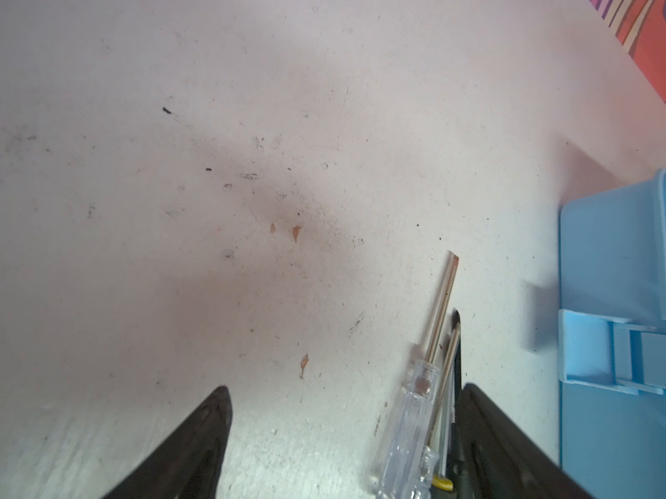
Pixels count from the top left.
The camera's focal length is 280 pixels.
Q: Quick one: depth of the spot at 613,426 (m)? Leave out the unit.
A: 0.189
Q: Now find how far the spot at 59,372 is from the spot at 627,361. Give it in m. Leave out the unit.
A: 0.315
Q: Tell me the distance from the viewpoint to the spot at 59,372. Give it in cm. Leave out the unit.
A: 10.7
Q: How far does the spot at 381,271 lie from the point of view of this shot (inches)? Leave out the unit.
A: 6.7
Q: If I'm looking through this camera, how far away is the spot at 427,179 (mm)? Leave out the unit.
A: 192
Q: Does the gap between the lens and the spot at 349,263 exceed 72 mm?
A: yes
